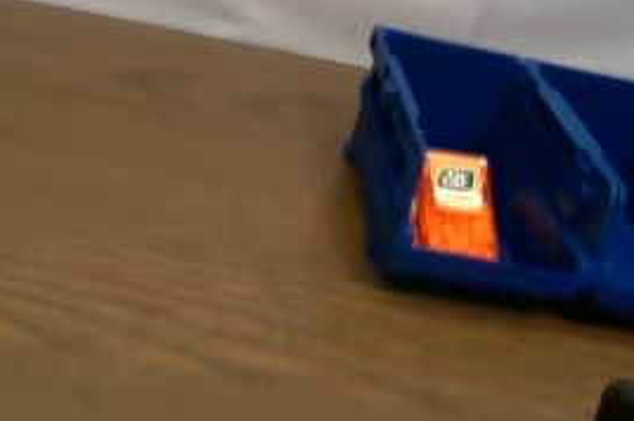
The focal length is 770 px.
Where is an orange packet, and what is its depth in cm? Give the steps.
Pixel: (450, 214)
Opposite edges: (415, 204), (490, 204)
Size in the image = 490 - 415 = 75 px
True size ≈ 3.9 cm
Distance = focal length * true size / size in the image = 770 * 3.9 / 75 = 40.0 cm
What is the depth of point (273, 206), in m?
0.44
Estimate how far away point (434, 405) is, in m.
0.33
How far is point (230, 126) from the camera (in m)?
0.51
